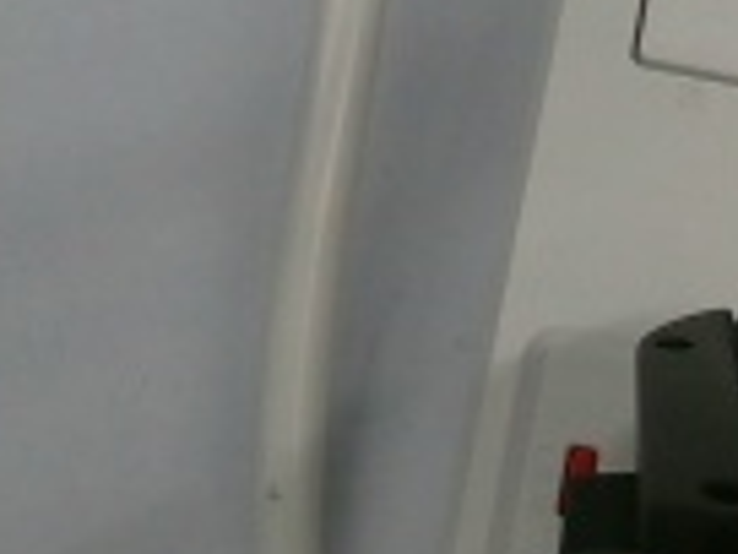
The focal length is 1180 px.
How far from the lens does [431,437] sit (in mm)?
137

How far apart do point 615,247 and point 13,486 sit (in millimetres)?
73

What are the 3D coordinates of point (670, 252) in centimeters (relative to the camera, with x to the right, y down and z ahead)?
(2.9, -0.3, 11.3)

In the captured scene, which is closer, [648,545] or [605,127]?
[648,545]

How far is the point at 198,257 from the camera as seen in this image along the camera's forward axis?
147 mm

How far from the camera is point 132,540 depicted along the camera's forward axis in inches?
5.41

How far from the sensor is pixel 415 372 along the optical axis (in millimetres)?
139

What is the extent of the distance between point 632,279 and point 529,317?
0.035ft

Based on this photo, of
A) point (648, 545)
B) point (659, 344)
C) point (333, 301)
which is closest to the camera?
point (648, 545)

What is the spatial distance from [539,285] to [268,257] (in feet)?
0.137

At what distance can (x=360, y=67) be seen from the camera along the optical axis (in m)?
0.129

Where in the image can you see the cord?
(322, 247)

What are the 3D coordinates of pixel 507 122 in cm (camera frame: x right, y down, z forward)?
(1.7, -1.9, 14.7)

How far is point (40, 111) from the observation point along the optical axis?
154 mm

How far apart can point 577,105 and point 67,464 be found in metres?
0.069

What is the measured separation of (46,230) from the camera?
15.0 cm

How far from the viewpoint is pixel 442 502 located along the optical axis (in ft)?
0.440

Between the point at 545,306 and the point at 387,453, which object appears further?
the point at 387,453
